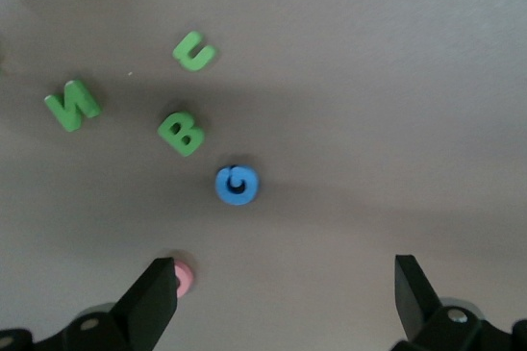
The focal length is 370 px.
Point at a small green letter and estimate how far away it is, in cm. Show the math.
Pixel: (78, 102)
Edge pixels: (56, 117), (90, 93)
Size in pixels = √((90 - 56)² + (117 - 93)²) = 42 px
Actual size ≈ 3.2 cm
Depth = focal length · actual size / size in pixels = 370 · 3.2 / 42 = 28.2 cm
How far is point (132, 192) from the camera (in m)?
0.299
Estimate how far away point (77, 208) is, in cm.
30.4
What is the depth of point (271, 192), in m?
0.295
